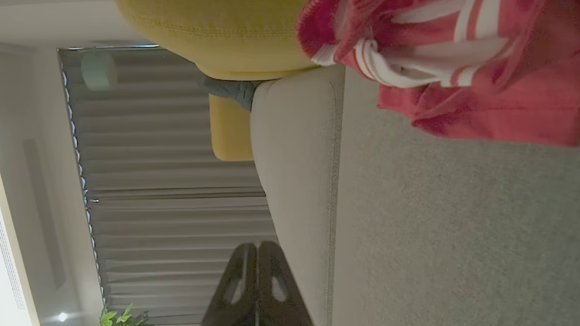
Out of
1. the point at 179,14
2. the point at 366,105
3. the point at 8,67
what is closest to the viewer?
the point at 366,105

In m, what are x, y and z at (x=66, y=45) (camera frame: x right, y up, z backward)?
(-1.961, 1.038, -3.337)

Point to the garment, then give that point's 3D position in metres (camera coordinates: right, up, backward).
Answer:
(484, 31), at (0.067, 0.045, -0.146)

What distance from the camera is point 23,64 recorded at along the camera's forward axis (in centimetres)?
338.9

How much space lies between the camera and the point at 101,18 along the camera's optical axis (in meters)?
2.162

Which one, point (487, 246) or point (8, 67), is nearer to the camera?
point (487, 246)

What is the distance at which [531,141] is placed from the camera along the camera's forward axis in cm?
14.9

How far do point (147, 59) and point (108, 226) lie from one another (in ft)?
5.744

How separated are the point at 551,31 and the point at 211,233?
4092mm

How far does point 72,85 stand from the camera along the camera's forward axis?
3.603m

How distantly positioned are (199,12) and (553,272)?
0.501 meters

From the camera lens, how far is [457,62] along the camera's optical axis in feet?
0.505

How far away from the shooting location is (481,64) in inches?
5.42

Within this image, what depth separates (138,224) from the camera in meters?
3.897

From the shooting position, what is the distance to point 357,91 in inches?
14.70

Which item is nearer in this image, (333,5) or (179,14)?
(333,5)

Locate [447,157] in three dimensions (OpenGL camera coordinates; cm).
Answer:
(8.1, 0.2, -20.7)

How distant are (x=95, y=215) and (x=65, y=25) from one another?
2.154 m
